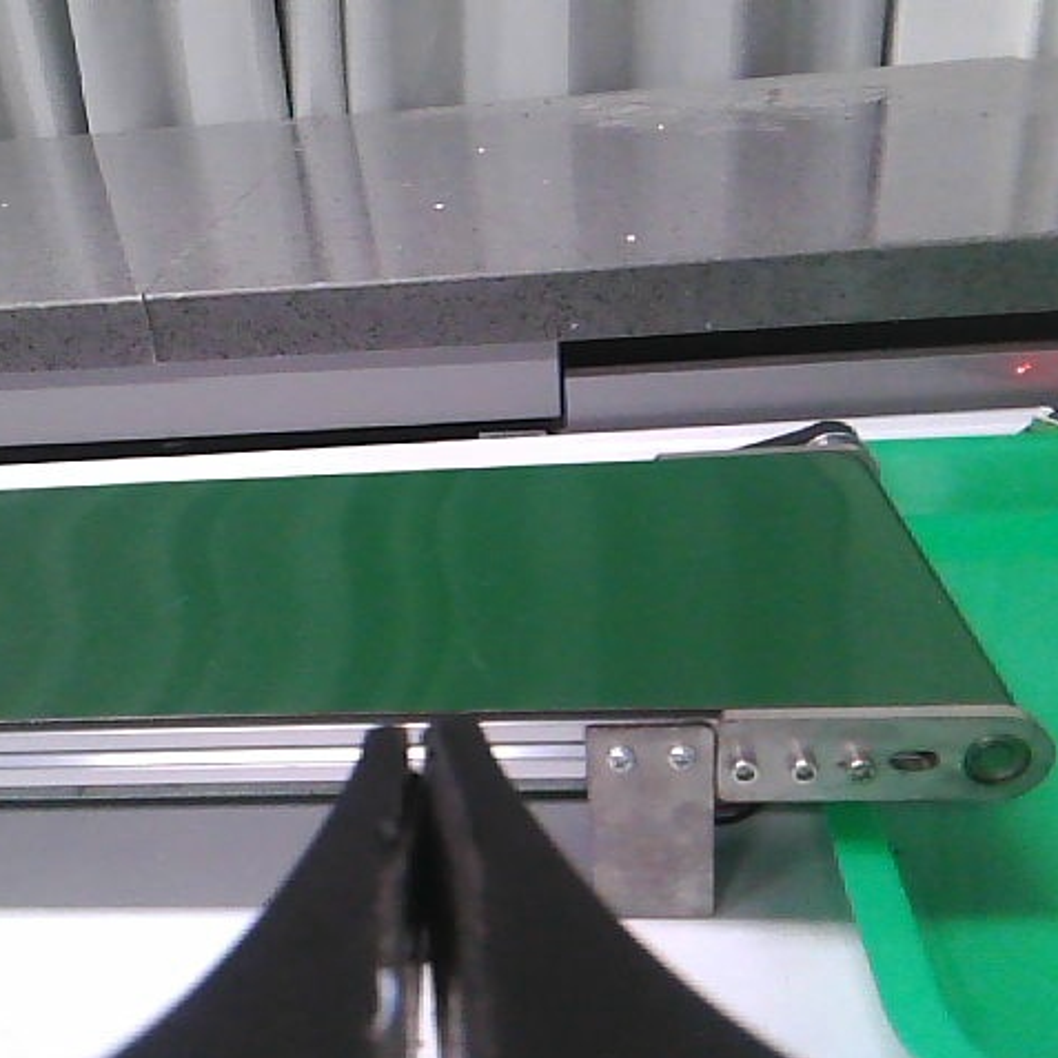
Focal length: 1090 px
Input: Is the breadth of the metal bracket at (648,770) smaller than 7.2 cm?
Output: yes
Input: Estimate the distance between the camera and the green tray at (992,908). (in centimeters) Number only.
Output: 30.6
